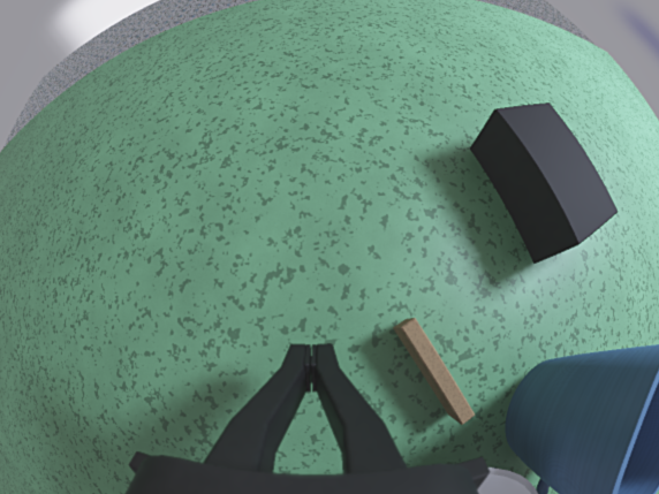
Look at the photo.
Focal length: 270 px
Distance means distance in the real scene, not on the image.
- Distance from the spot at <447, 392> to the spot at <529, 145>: 6.1 inches
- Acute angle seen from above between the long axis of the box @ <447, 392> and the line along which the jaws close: 59 deg
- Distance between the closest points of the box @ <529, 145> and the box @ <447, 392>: 4.1 inches
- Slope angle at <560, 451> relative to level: 87 deg
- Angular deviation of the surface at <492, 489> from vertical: 36 deg
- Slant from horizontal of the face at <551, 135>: 0 deg
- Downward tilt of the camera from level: 73 deg
